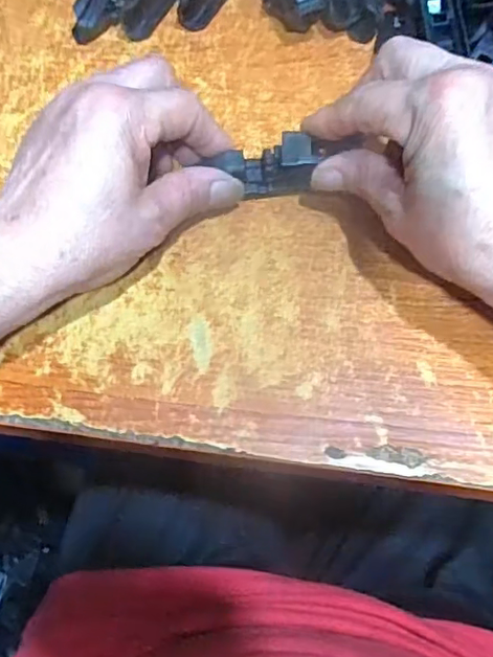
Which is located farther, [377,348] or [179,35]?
[179,35]

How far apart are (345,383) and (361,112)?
11.9 centimetres

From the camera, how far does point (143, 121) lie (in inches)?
10.09

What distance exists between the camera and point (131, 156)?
0.25 m

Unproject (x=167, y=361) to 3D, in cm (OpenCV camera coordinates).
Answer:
(-3.7, 1.6, 28.6)

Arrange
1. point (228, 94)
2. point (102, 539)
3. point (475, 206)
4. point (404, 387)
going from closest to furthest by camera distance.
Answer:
point (475, 206) < point (404, 387) < point (228, 94) < point (102, 539)

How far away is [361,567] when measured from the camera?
434 mm

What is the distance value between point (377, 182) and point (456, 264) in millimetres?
55

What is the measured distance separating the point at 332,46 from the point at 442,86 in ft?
0.50

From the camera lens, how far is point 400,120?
24.5 centimetres

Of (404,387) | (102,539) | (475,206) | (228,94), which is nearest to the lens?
(475,206)

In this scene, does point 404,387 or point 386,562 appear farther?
point 386,562

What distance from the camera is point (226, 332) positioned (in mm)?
291

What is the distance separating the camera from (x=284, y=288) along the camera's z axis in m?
0.30

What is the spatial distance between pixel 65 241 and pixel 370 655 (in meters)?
0.28

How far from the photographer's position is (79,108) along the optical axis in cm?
25.1

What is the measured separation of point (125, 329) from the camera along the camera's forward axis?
0.961 ft

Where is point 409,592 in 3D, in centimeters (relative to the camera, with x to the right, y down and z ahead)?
(11.1, 18.0, 41.0)

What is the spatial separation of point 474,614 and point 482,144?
31.3 cm

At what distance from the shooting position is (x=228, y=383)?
282 mm

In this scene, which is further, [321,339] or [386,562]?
[386,562]

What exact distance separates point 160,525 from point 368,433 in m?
0.19

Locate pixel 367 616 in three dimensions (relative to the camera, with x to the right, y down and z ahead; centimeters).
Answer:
(7.9, 18.7, 38.9)
